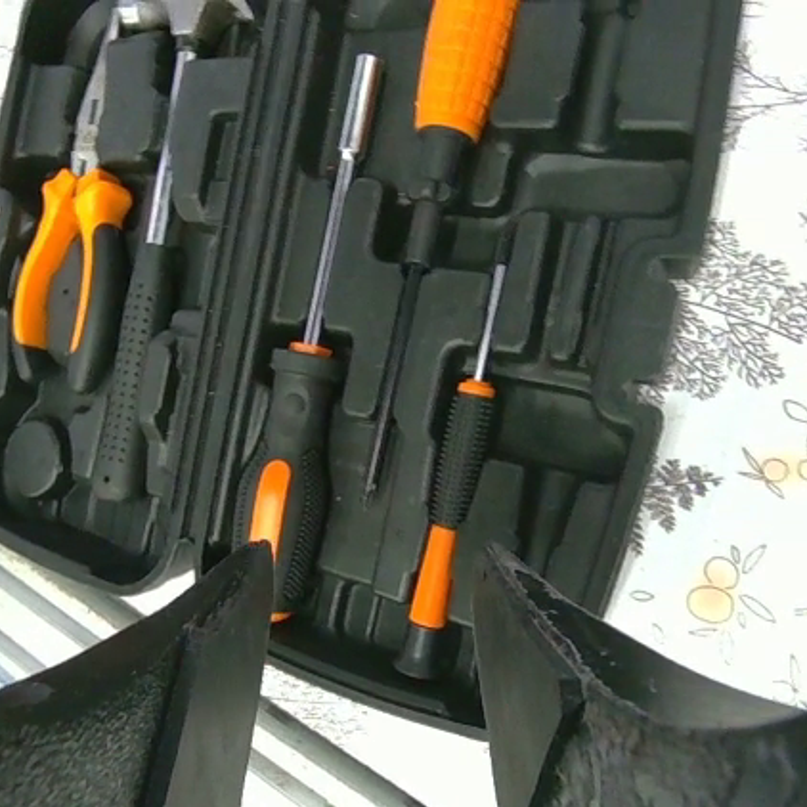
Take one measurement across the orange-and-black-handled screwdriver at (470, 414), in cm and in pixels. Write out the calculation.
Real size ~ 12.8 cm
Endpoints: (412, 675), (504, 265)
Apparent size = sqrt((504 - 412)**2 + (675 - 265)**2) = 420 px
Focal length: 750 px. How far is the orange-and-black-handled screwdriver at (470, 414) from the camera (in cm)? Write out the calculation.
Distance from the camera = focal length * real size / apparent size = 750 * 12.8 / 420 = 22.9 cm
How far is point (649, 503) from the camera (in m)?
0.23
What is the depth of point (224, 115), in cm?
27.4
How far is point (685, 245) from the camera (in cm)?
19.1
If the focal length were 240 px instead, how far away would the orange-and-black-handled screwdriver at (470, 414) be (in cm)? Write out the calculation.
Distance from the camera = focal length * real size / apparent size = 240 * 12.8 / 420 = 7.3 cm
